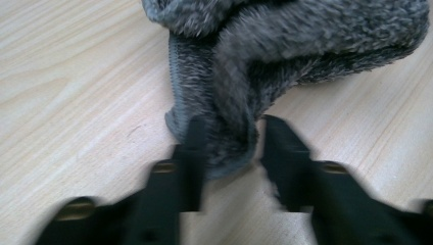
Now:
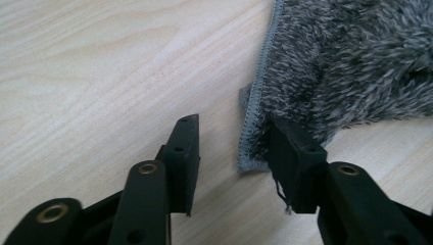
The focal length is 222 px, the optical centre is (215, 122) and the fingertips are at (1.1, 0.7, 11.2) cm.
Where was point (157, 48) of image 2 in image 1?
[48, 100]
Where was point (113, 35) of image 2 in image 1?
[4, 95]
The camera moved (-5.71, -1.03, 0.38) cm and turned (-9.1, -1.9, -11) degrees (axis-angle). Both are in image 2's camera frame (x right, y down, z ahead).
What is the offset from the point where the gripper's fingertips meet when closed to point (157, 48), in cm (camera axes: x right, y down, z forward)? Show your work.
Match in image 1: (48, 100)
Lens distortion: small
Without the rotation = (48, 100) rotated by (9.1, 1.9, 11) degrees = (64, 33)
Disparity in x = 64 − 157 = -93 px
Pixels from centre = 64 − 215 = -151 px
Depth = (focal length × move right − pixels from centre × move ahead) ÷ disparity = (222 × (-5.71) − (-151) × 0.38) ÷ (-93) = (-1267.62 − (-57.38)) ÷ (-93) = -1210.24 ÷ (-93) = 13.0 cm
Right of the camera = (x − centre x) × depth ÷ focal length = (157 − 215) × 13.0 ÷ 222 = -3.4 cm
Down from the camera = (y − centre y) × depth ÷ focal length = (48 − 122) × 13.0 ÷ 222 = -4.3 cm
Offset = (right, down, depth) − fingertips = (-3.4, -4.3, 13.0) − (1.1, 0.7, 11.2) = (-4.5, -5.0, 1.8) cm
Between the fingers? no
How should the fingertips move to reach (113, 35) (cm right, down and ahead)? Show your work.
Match in image 1: (4, 95)
Lens distortion: small
Without the rotation = (4, 95) rotated by (9.1, 1.9, 11) degrees = (21, 19)
Disparity in x = 21 − 113 = -92 px
Pixels from centre = 21 − 215 = -194 px
Depth = (focal length × move right − pixels from centre × move ahead) ÷ disparity = (222 × (-5.71) − (-194) × 0.38) ÷ (-92) = (-1267.62 − (-73.72)) ÷ (-92) = -1193.9 ÷ (-92) = 13.0 cm
Right of the camera = (x − centre x) × depth ÷ focal length = (113 − 215) × 13.0 ÷ 222 = -6.0 cm
Down from the camera = (y − centre y) × depth ÷ focal length = (35 − 122) × 13.0 ÷ 222 = -5.1 cm
Offset = (right, down, depth) − fingertips = (-6.0, -5.1, 13.0) − (1.1, 0.7, 11.2) = (-7.1, -5.8, 1.8) cm
Between the fingers? no
